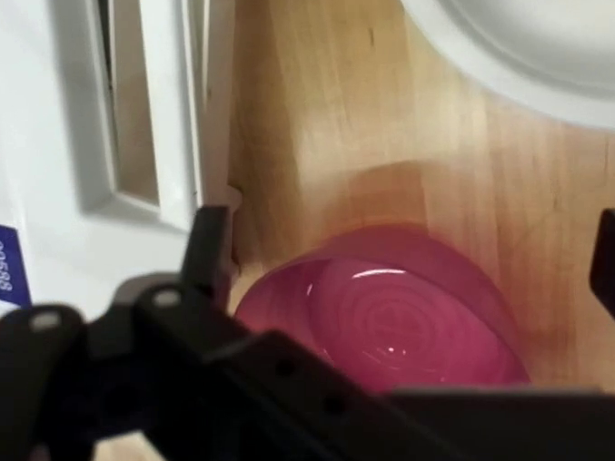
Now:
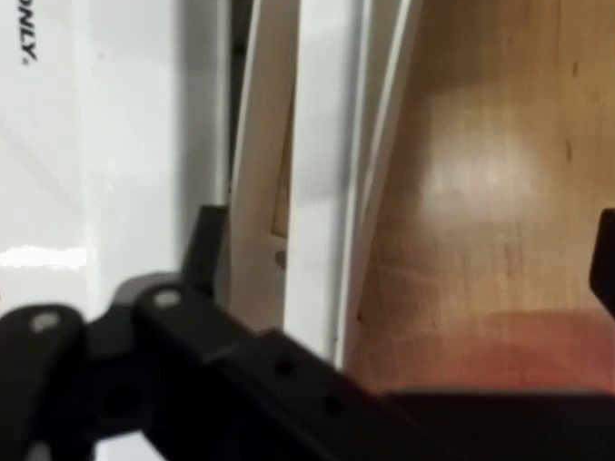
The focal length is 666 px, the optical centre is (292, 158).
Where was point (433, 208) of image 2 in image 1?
[283, 94]
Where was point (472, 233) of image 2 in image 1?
[313, 112]
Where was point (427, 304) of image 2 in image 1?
[289, 174]
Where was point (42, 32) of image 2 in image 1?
out of view
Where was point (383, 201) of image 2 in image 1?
[246, 93]
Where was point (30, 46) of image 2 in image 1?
out of view
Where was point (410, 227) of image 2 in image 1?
[268, 112]
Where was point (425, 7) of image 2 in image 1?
out of view
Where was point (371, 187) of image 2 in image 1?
[207, 73]
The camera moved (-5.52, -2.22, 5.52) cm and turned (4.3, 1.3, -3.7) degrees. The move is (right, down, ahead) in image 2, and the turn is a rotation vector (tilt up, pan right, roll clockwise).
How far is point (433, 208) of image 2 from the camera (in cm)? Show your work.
In image 1: (283, 94)
Lens distortion: small
Corrected for the turn = (283, 94) rotated by (-4.3, -1.3, 3.7) degrees = (270, 143)
Parallax in x = 270 − 433 = -163 px
Pixels from centre = 270 − 292 = -22 px
Depth = (focal length × move right − pixels from centre × move ahead) / parallax = (666 × (-5.52) − (-22) × 5.52) / (-163) = (-3676.32 − (-121.44)) / (-163) = -3554.88 / (-163) = 21.8 cm
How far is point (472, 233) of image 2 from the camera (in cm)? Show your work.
In image 1: (313, 112)
Lens distortion: small
Corrected for the turn = (313, 112) rotated by (-4.3, -1.3, 3.7) degrees = (299, 163)
Parallax in x = 299 − 472 = -173 px
Pixels from centre = 299 − 292 = 7 px
Depth = (focal length × move right − pixels from centre × move ahead) / parallax = (666 × (-5.52) − 7 × 5.52) / (-173) = (-3676.32 − 38.64) / (-173) = -3714.96 / (-173) = 21.5 cm
